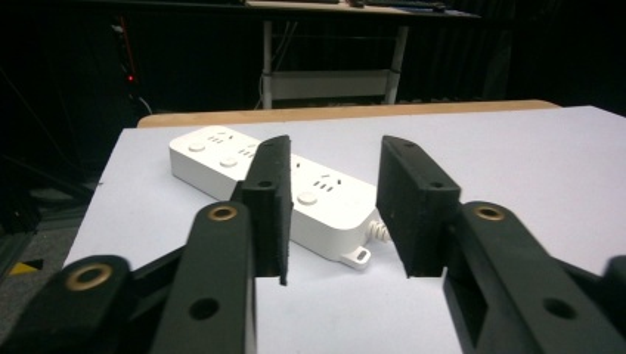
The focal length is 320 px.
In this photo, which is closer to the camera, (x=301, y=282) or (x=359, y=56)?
(x=301, y=282)

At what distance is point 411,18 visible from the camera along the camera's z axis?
123.7cm

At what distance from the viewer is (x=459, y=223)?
0.076 meters

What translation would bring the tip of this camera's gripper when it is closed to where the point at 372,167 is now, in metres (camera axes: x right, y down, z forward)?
(0.057, -0.013, 0.246)

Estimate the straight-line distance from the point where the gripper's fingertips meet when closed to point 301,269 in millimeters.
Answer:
133

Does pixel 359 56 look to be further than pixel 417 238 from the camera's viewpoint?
Yes

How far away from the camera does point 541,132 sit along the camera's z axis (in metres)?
0.485

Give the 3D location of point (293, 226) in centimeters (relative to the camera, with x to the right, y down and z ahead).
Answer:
(-1.5, 3.7, 24.2)

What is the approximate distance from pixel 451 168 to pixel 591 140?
0.903 ft

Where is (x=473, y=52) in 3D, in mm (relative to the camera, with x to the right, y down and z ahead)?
(1291, -1010, 2571)

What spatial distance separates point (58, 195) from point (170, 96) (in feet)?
2.625

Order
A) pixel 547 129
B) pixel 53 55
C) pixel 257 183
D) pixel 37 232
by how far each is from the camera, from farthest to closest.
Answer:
pixel 37 232 → pixel 53 55 → pixel 547 129 → pixel 257 183

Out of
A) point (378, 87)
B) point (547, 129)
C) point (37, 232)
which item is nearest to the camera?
point (547, 129)

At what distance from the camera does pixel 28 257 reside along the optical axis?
3.685 ft

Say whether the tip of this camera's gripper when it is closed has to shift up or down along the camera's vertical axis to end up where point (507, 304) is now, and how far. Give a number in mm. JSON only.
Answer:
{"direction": "down", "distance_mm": 19}

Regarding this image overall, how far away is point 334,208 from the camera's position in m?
0.239

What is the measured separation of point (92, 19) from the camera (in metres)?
1.152

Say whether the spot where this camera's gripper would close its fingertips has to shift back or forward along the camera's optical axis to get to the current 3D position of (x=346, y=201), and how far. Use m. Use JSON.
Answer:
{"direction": "forward", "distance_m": 0.136}

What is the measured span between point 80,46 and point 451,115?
51.55 inches

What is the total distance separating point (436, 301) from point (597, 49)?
4.809 feet

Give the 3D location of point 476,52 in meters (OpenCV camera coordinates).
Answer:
(1.318, -1.012, 2.576)

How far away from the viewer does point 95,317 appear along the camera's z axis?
0.161 ft

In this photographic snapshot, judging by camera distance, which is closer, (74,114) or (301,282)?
(301,282)

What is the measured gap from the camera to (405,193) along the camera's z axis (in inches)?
3.57

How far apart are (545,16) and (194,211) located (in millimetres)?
1637

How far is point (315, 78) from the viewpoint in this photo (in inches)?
73.67

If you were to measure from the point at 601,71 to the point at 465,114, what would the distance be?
1060 millimetres
